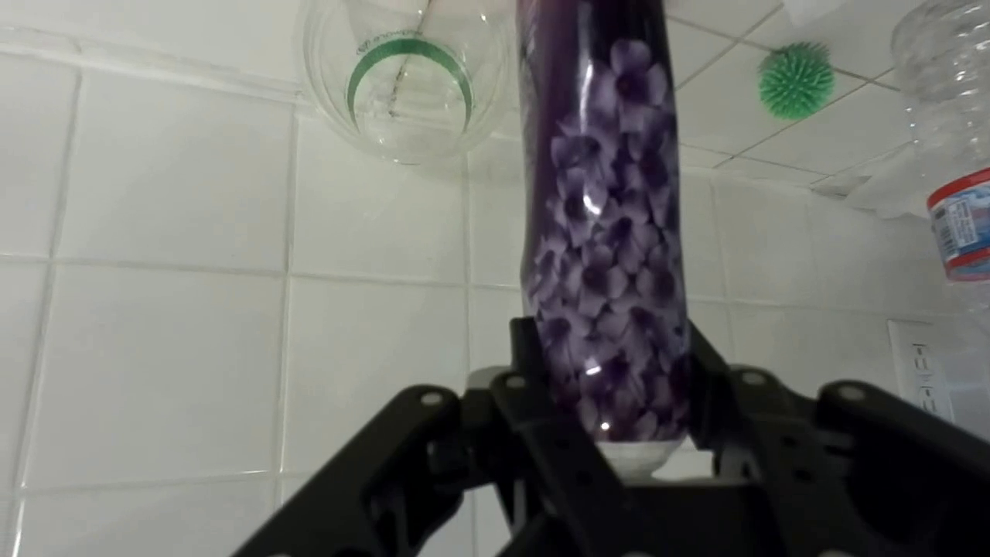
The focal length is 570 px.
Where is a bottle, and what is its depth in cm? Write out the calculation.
Position in the image: (603, 265)
Opposite edges: (526, 242), (679, 233)
Size in the image = sqrt((679 - 526)^2 + (242 - 233)^2) = 153 px
Real size: about 3.8 cm
Depth = focal length * real size / size in the image = 570 * 3.8 / 153 = 14.2 cm
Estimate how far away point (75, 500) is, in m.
0.265
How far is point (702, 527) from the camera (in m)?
0.087
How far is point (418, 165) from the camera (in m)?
0.369
